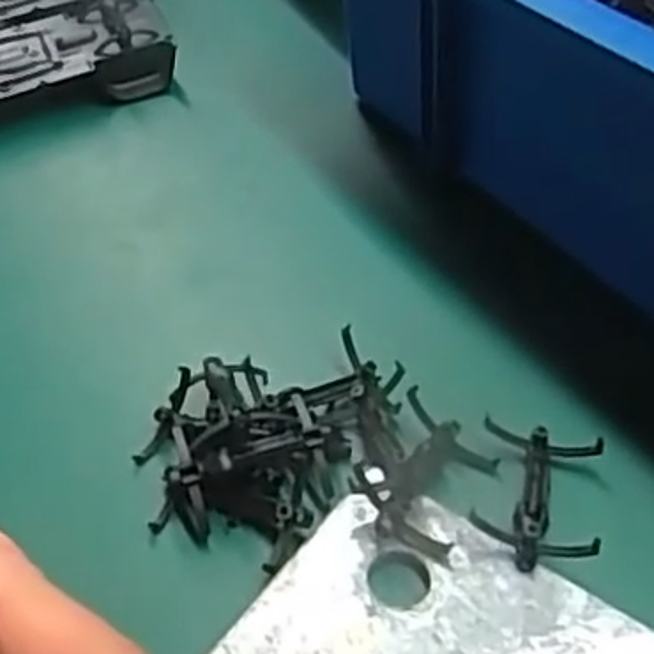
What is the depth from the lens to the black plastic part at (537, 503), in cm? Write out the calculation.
Opposite edges: (534, 428), (533, 570)
Real size across the line of sight ≈ 4.2 cm
Size in the image = √((534 − 533)² + (570 − 428)²) = 142 px
Focal length ≈ 1020 px
Distance from the camera = focal length × real size / size in the image = 1020 × 4.2 / 142 = 30.2 cm
